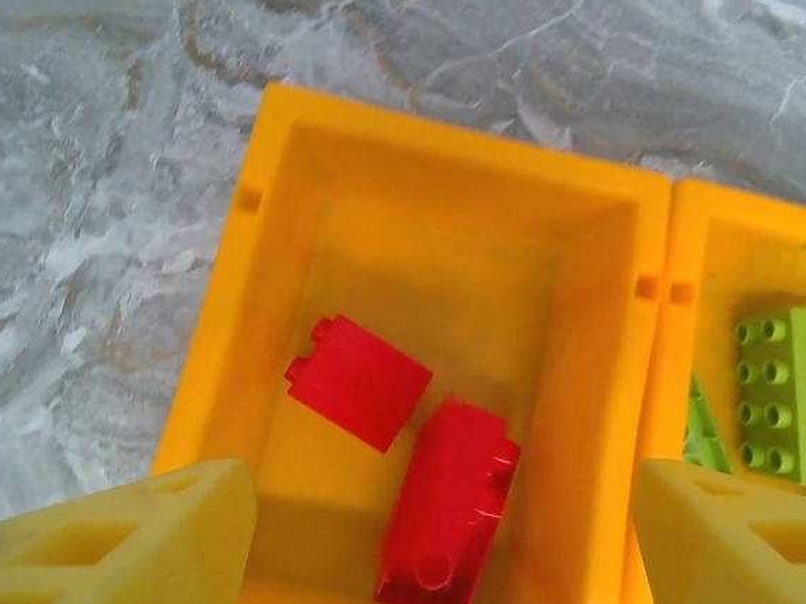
With respect to the gripper tips, the lateral displacement of the lime green brick at [791, 409] is 0.127 metres right.
Compared with the fingertips, the red lego at [355, 380] sits off to the side by 0.029 metres left.
